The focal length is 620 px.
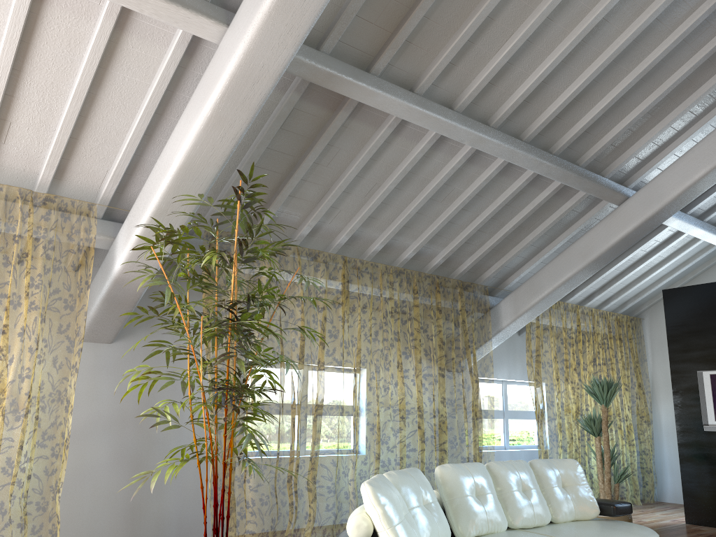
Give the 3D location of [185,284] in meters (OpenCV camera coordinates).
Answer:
(-1.61, 0.15, 5.81)

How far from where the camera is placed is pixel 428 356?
1134cm

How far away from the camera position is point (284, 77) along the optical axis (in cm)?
427

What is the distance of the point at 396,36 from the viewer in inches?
164

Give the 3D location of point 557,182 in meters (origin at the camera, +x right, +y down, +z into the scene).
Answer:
(1.95, -0.84, 6.05)

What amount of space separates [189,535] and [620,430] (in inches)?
676

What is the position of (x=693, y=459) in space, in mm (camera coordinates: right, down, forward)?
(3683, 2089, 6797)

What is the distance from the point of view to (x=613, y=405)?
14480mm

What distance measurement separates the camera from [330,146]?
4.91 meters

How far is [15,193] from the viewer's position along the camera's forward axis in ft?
34.4

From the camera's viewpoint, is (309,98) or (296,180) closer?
(309,98)

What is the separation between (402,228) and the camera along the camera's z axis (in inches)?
238

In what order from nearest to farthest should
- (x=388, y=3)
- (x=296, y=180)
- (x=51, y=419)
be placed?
1. (x=388, y=3)
2. (x=296, y=180)
3. (x=51, y=419)

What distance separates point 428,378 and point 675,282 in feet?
14.4

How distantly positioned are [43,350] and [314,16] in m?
7.79

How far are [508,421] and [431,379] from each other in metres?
2.76

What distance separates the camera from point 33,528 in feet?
30.2

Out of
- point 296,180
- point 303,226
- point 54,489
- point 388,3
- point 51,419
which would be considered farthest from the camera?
point 51,419

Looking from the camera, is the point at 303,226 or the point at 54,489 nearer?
the point at 303,226

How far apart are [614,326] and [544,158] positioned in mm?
11047

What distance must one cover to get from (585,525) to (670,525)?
328 centimetres

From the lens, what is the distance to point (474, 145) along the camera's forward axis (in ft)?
16.2
